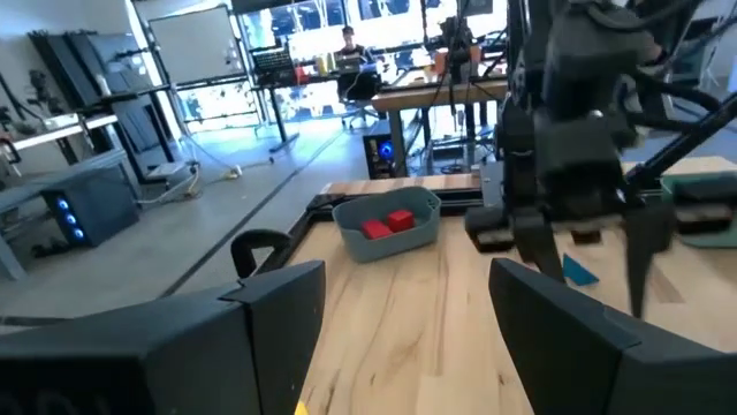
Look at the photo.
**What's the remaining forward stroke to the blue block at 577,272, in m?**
Something like 0.288 m.

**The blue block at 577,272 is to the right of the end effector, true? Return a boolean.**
true

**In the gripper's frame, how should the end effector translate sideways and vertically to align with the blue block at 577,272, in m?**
It's 0.229 m right and 0.160 m down in the gripper's frame.

